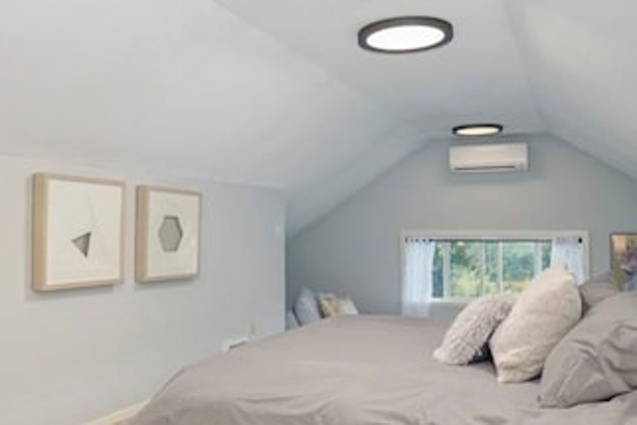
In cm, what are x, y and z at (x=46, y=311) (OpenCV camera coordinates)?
(-155, 56, 341)

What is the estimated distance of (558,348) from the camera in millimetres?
2332

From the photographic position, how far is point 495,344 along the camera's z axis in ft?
8.84

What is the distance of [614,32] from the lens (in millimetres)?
2565

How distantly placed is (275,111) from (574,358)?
285 centimetres

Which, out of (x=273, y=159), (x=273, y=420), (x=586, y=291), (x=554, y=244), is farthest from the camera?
(x=554, y=244)

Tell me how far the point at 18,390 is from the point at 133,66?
183 cm

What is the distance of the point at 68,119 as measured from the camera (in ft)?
10.5

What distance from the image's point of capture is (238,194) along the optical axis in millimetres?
5409

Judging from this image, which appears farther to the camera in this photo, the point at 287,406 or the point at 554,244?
the point at 554,244

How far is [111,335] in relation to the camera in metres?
3.93

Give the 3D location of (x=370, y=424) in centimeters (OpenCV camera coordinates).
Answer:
(17, 71, 209)

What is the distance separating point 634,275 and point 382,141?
268 cm

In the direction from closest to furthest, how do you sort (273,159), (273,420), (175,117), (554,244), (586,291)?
1. (273,420)
2. (586,291)
3. (175,117)
4. (273,159)
5. (554,244)

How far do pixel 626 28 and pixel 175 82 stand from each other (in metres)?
2.17

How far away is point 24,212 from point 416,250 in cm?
439

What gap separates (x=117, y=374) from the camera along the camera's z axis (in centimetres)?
397

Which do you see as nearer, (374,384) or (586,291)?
(374,384)

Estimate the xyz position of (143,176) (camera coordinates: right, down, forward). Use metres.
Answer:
(-1.20, -0.24, 4.20)

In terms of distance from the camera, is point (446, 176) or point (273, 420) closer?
point (273, 420)

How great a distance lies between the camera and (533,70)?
4015 mm

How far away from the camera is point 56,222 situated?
3.41m

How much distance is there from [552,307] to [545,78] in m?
1.90
